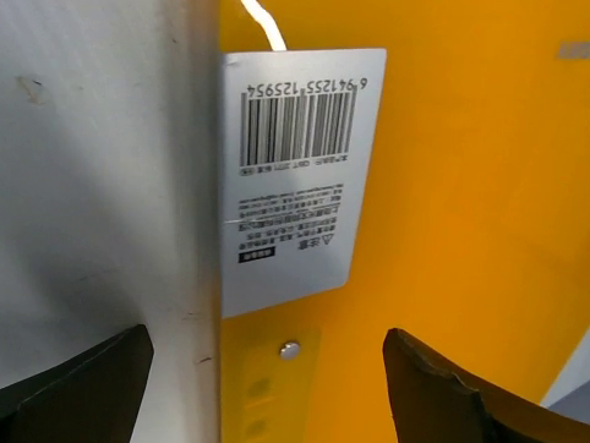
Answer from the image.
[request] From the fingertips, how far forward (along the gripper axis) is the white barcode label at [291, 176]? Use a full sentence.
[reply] Measured along the approach axis, the fingertips are short of the white barcode label at [291, 176] by 1.7 centimeters.
